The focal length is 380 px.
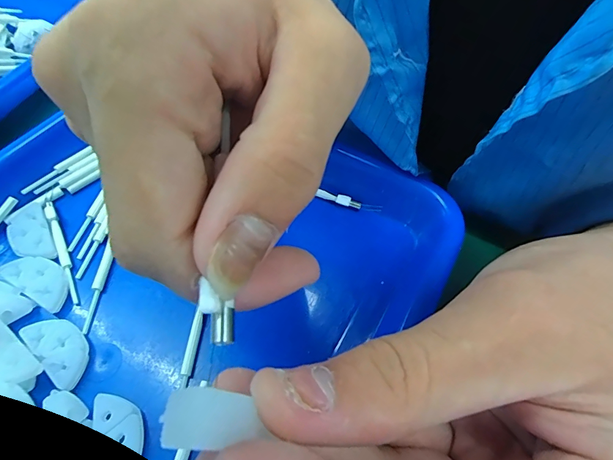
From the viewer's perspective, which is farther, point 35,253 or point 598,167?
point 35,253

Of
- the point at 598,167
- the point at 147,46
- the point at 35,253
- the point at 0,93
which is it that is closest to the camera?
the point at 147,46

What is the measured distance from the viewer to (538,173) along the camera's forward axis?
179 mm

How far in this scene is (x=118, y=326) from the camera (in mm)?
191

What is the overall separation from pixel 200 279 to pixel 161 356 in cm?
11.7

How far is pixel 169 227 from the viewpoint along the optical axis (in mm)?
80

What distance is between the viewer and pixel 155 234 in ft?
0.261

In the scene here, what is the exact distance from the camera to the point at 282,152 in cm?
7.9

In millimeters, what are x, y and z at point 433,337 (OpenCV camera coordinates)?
(27, 23, 81)

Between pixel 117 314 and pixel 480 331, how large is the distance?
17.6 cm

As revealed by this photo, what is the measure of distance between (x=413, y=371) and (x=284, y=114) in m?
0.060

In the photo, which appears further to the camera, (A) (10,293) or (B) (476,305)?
(A) (10,293)

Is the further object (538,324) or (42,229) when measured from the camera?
(42,229)

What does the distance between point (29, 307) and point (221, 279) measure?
168 millimetres

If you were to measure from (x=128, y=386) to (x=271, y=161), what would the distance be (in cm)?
14.6

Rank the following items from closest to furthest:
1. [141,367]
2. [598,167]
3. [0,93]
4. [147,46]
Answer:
[147,46] < [598,167] < [141,367] < [0,93]

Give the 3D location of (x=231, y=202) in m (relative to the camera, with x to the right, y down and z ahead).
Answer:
(-0.016, -0.006, 0.080)

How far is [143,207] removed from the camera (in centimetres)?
7.9

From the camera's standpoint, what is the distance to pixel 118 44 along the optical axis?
0.073 m

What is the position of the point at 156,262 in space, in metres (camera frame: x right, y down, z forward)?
(-0.032, 0.007, 0.082)

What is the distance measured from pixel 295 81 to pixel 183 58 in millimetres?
25

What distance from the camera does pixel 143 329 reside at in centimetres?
19.0

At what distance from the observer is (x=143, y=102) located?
0.075 m
